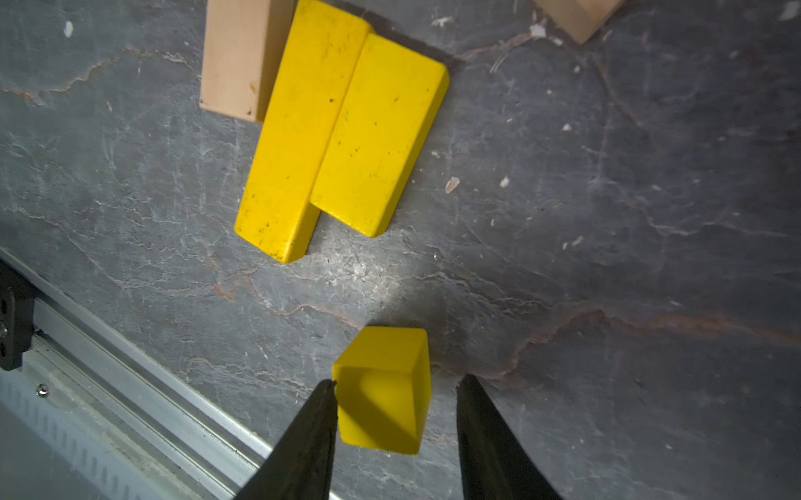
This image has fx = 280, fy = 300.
* **the yellow block @ <399, 84> separation from fingertips:** 4.0 in
